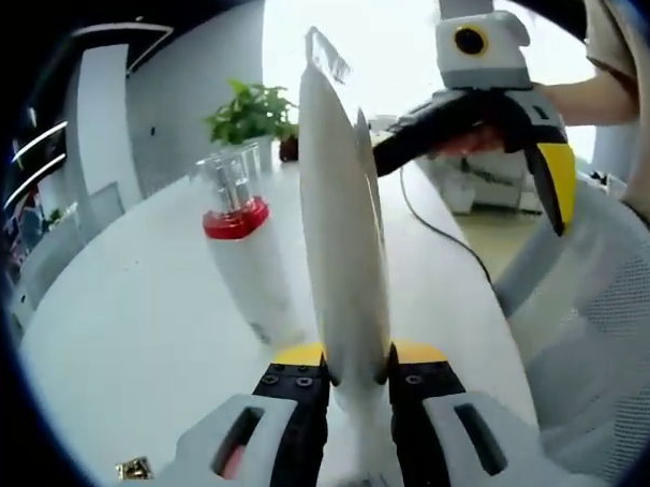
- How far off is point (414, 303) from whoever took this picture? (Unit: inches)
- Looks like 8.6 inches.
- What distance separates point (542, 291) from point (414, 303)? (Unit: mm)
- I get 150 millimetres.
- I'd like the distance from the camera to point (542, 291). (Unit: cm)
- Around 15.3 centimetres.
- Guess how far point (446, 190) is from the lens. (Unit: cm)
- I'd estimate 176.8 centimetres.
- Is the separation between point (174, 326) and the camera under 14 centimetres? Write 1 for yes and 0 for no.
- 0
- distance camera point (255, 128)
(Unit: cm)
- I'd estimate 68.9 centimetres.
